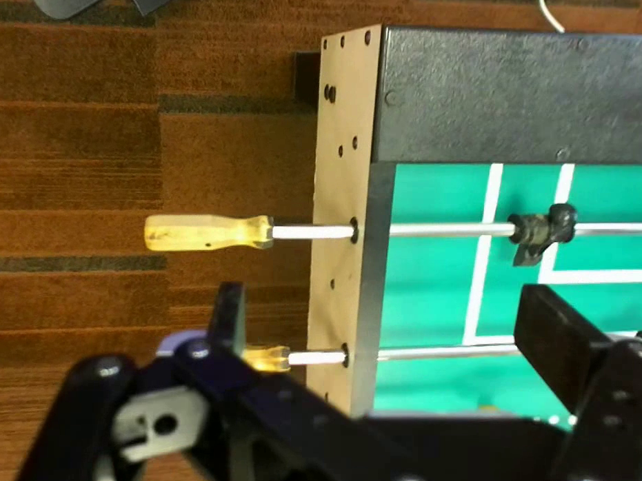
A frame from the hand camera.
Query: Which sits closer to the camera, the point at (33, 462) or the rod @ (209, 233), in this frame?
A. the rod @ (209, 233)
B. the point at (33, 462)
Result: B
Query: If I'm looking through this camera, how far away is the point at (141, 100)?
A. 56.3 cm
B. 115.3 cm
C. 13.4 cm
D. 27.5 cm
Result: B
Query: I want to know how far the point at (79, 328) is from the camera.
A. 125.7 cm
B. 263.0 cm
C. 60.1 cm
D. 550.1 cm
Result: A
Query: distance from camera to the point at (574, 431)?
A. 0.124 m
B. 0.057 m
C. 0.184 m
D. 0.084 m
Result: D
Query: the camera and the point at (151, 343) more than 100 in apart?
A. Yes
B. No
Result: B
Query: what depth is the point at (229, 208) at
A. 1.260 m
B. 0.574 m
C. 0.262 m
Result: A
